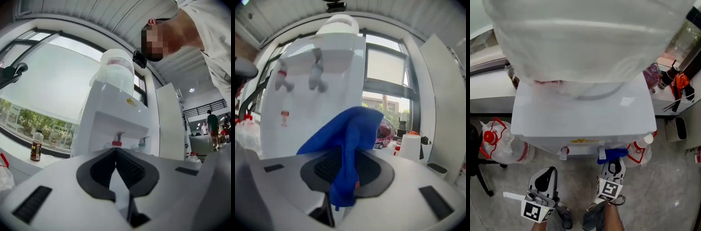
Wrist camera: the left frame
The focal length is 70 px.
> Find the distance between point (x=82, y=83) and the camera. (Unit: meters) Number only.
0.882
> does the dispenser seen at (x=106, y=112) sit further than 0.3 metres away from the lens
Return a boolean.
false
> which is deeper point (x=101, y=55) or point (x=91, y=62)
point (x=101, y=55)
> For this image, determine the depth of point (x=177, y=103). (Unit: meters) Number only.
0.925
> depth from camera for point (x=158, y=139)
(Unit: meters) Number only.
1.065
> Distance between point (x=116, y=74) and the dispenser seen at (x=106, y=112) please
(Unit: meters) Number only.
0.246
